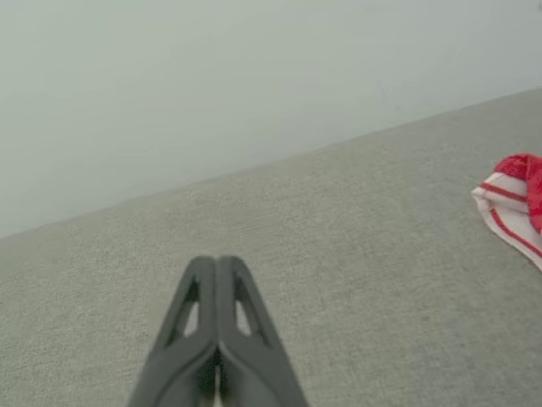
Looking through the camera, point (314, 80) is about 64.7 centimetres away.
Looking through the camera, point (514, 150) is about 37.6 centimetres away.
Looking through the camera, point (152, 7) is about 59.3 centimetres away.
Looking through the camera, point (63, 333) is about 30.5 centimetres away.
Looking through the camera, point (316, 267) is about 30.2 centimetres away.
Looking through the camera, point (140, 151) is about 66.9 centimetres away.
